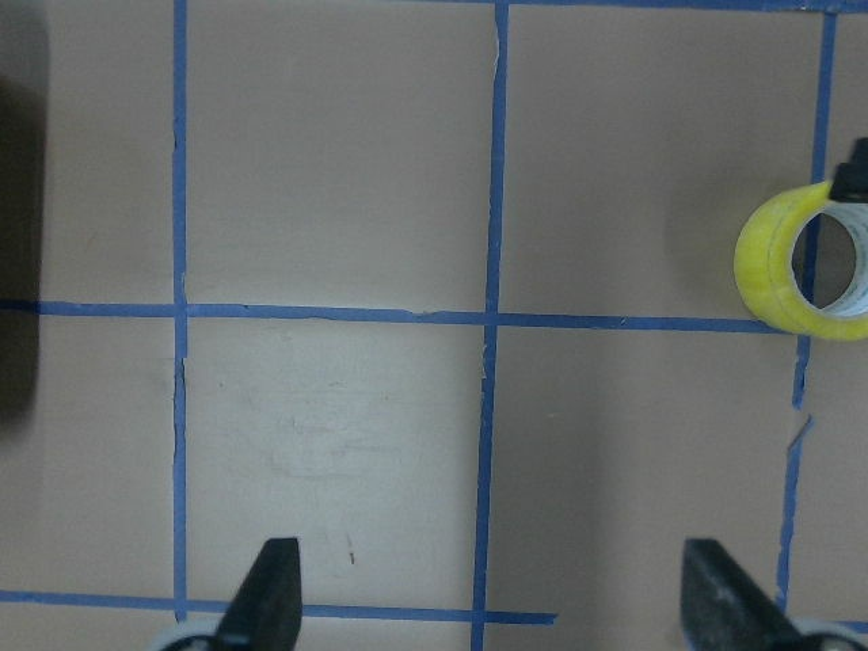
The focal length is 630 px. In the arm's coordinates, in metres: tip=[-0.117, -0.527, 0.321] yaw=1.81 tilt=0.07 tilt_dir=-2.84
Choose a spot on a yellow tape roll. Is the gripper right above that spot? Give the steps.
Yellow tape roll: pixel (773, 297)
Spot straight below the gripper: (459, 384)
Error right in the image ≈ 0.221 m
Error up in the image ≈ 0.063 m
Image right, in the arm's axes = (cos(yaw), sin(yaw)) = (cos(1.81), sin(1.81)) = (-0.237, 0.972)
Image up, in the arm's axes = (-sin(yaw), cos(yaw)) = (-0.972, -0.237)
Move = error right × image right + error up × image up = 0.221 × (-0.237, 0.972) + 0.063 × (-0.972, -0.237) = (-0.114, 0.200) m
New position = tip + move = (-0.117, -0.527) + (-0.114, 0.200) = (-0.231, -0.327) m
Distance to move = √((-0.114)² + 0.200²) = 0.230 m
Lined up (within 0.02 m)? 0.230 ≥ 0.02, so no
